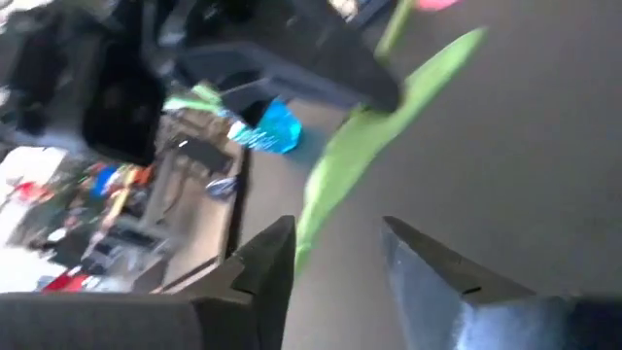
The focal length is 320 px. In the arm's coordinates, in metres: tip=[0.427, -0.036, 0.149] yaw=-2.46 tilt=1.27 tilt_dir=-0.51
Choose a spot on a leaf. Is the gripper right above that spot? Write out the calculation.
Leaf: pixel (334, 180)
Spot straight below the gripper: (342, 232)
Gap right in the image ≈ 0.007 m (as if seen from straight overhead; perspective puts the point's pixel left of the landing spot)
Gap up in the image ≈ 0.014 m
Image right, in the arm's axes = (cos(yaw), sin(yaw)) = (cos(-2.46), sin(-2.46)) = (-0.777, -0.630)
Image up, in the arm's axes = (-sin(yaw), cos(yaw)) = (0.630, -0.777)
Move = gap right * image right + gap up * image up = 0.007 * (-0.777, -0.630) + 0.014 * (0.630, -0.777) = (0.003, -0.015) m
New position = tip + move = (0.427, -0.036) + (0.003, -0.015) = (0.430, -0.051) m
Distance to move = sqrt(0.003^2 + (-0.015)^2) = 0.015 m
Lined up (within 0.02 m)? 0.015 < 0.02, so yes
